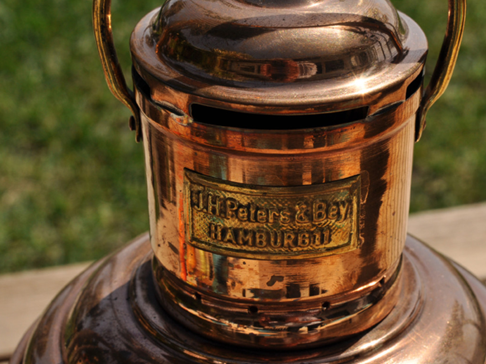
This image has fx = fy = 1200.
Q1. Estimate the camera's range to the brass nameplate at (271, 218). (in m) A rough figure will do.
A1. Roughly 0.47 metres.

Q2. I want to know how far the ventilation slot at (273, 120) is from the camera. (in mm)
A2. Roughly 451 millimetres.

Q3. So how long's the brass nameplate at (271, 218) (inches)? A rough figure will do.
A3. I'd put the brass nameplate at (271, 218) at 3 inches.

